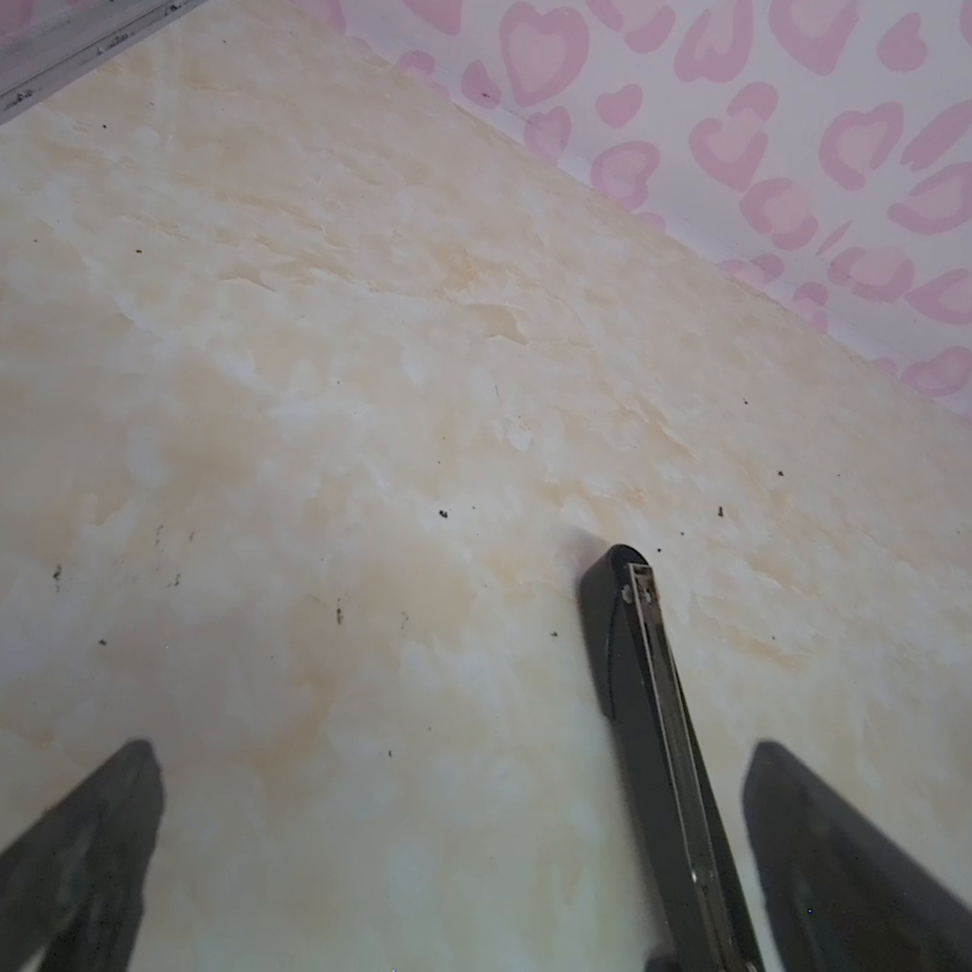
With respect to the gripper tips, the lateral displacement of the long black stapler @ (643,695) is 81 mm to the right.
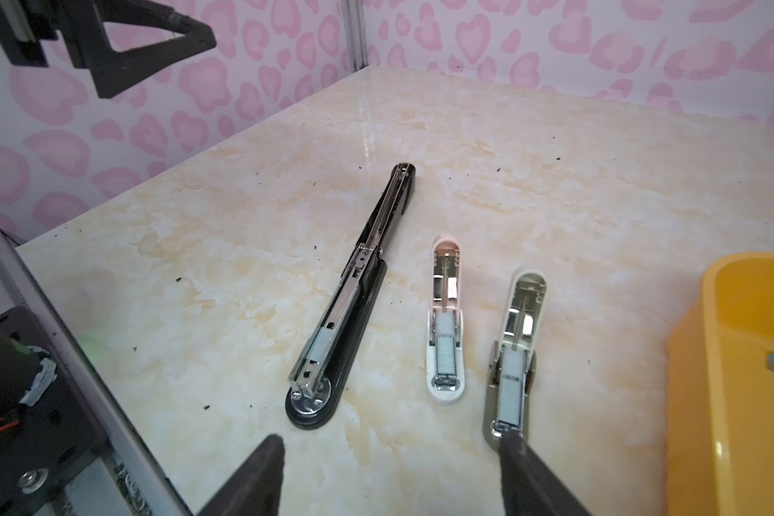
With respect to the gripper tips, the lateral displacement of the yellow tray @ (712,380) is 160 mm to the right.
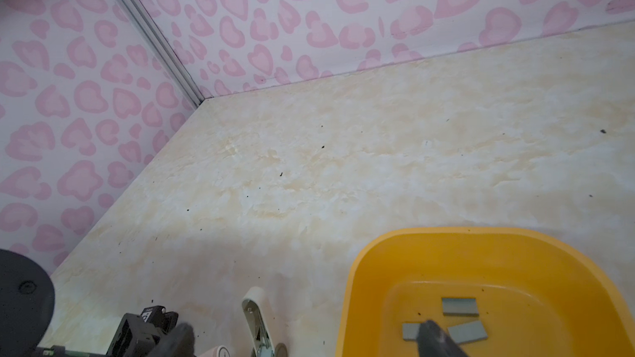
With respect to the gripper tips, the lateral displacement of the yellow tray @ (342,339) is 31 mm to the right.
